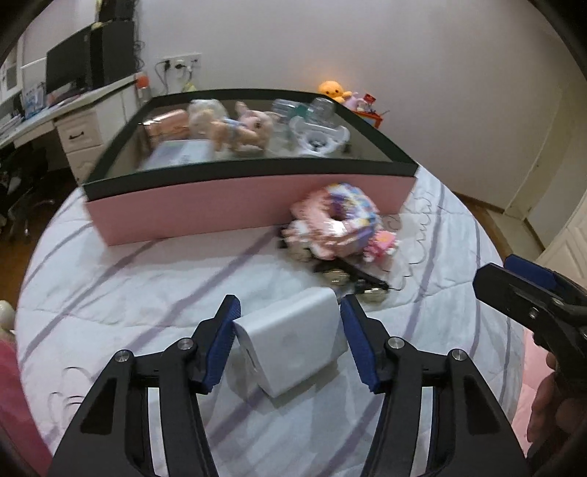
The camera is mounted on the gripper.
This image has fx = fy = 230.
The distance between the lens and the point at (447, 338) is 13 centimetres.
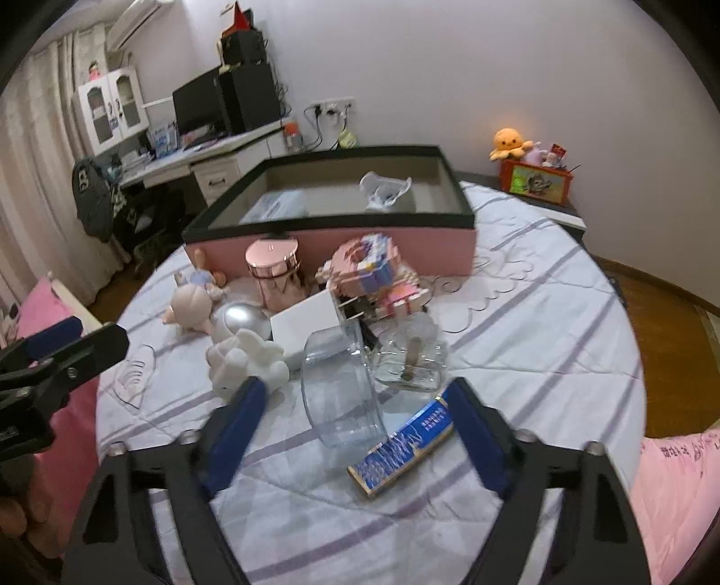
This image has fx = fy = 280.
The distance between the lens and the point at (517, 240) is 26 centimetres.
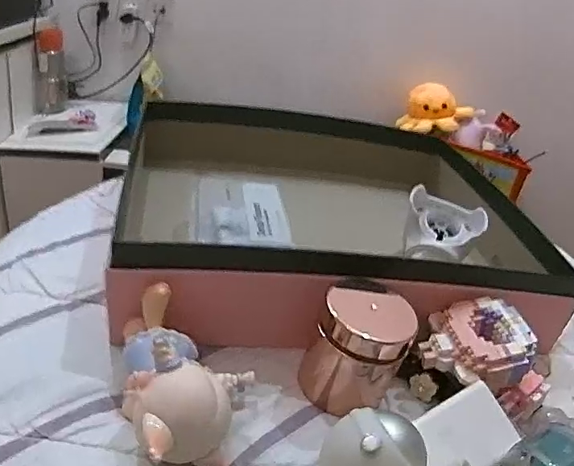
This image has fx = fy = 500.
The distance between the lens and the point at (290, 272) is 23 centimetres.
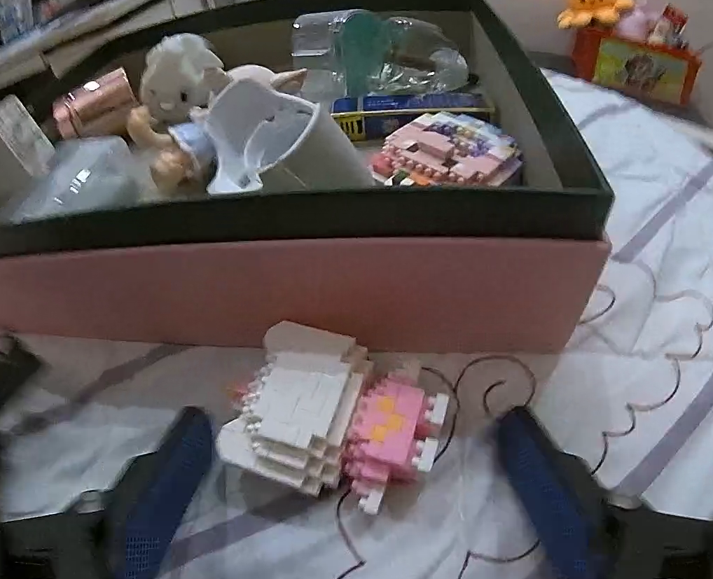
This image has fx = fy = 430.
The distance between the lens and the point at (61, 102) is 21 centimetres.
